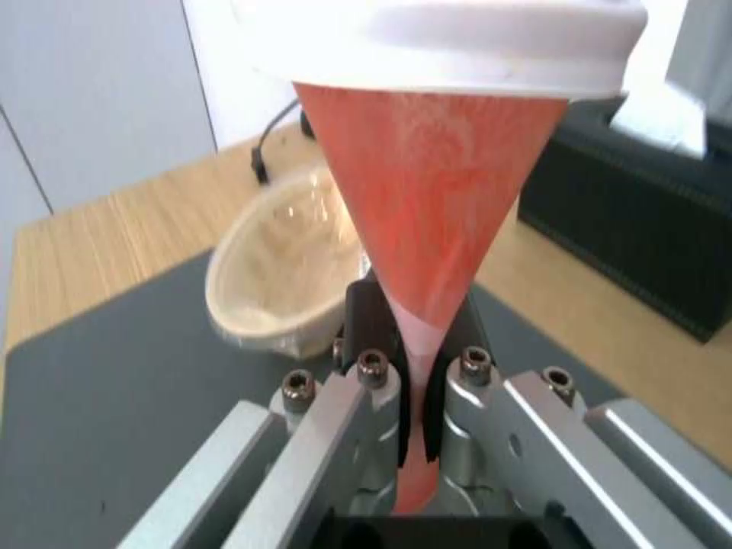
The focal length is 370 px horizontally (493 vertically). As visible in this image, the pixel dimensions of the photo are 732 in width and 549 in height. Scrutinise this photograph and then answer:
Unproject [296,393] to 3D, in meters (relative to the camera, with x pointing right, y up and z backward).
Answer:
(-0.016, -0.021, -0.087)

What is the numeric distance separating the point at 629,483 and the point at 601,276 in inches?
14.21

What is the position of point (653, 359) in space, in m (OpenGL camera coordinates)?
(0.232, -0.051, -0.296)

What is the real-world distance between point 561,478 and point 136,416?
319 millimetres

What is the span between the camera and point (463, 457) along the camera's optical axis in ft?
0.31

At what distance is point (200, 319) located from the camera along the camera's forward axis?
35.6 centimetres

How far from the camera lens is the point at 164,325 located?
13.97 inches

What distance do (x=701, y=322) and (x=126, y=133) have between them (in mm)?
1095

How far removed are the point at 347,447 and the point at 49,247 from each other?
56.8 centimetres

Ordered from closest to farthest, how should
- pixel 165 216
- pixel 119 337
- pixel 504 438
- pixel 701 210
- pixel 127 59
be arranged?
pixel 504 438
pixel 701 210
pixel 119 337
pixel 165 216
pixel 127 59

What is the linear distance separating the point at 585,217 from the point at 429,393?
334mm

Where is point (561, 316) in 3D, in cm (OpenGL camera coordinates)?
(17.7, -2.8, -33.3)

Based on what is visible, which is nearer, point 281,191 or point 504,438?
point 504,438

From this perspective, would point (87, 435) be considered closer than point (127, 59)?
Yes

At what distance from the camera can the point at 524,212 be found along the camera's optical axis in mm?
425

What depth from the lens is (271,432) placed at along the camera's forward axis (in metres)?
0.08

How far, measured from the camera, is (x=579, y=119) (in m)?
0.37

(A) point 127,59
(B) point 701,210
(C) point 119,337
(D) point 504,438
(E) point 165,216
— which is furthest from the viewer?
(A) point 127,59

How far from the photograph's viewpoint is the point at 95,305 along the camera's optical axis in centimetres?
38.0

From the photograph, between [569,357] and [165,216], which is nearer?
[569,357]

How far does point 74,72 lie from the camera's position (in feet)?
2.66

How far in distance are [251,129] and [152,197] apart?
552mm

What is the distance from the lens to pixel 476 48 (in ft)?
0.18
